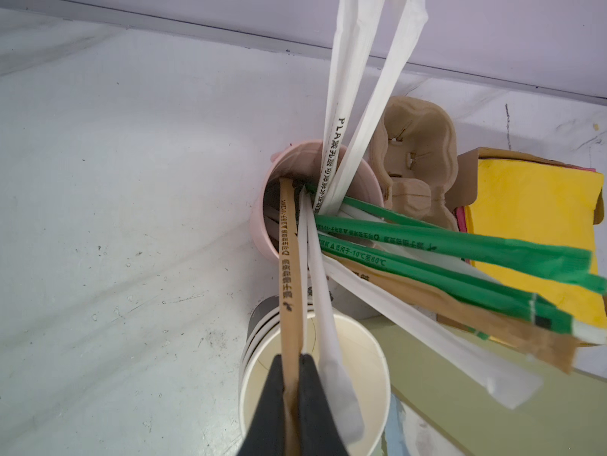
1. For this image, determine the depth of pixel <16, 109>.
Roughly 23.4 centimetres.
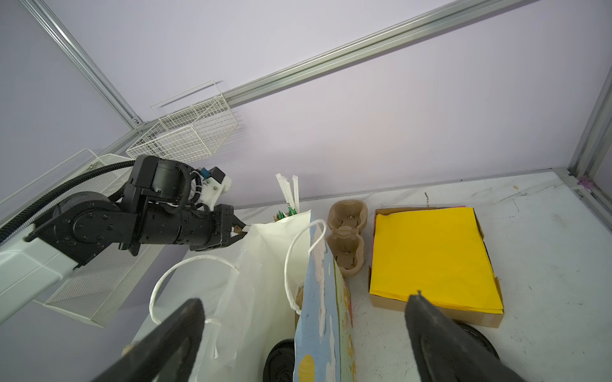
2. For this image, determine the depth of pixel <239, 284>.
Roughly 31.1 centimetres.
